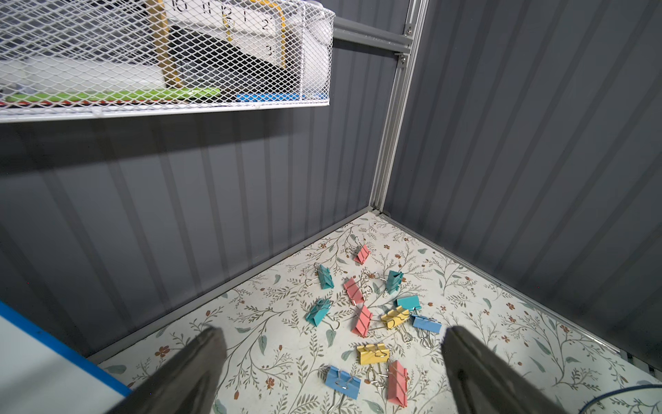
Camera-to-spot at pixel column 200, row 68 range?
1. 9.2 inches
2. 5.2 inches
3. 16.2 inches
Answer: 1
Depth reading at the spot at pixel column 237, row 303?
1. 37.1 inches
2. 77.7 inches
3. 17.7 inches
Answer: 3
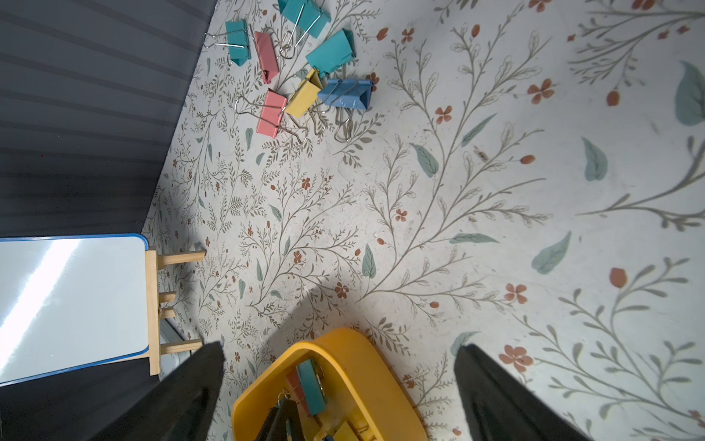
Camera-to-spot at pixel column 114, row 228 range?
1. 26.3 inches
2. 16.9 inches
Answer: 1
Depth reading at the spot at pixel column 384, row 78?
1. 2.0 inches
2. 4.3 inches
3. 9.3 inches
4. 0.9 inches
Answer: 3
